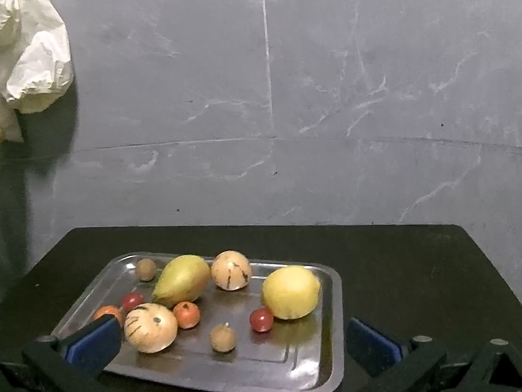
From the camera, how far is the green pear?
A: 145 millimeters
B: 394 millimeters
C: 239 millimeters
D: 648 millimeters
B: 394 millimeters
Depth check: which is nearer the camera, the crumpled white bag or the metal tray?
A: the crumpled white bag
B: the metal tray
B: the metal tray
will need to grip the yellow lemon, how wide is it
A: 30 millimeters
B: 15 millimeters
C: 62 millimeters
C: 62 millimeters
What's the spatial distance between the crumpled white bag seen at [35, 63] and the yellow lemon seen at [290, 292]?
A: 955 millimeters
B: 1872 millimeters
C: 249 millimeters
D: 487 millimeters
D: 487 millimeters
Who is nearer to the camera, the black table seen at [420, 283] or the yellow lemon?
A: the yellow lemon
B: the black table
A: the yellow lemon
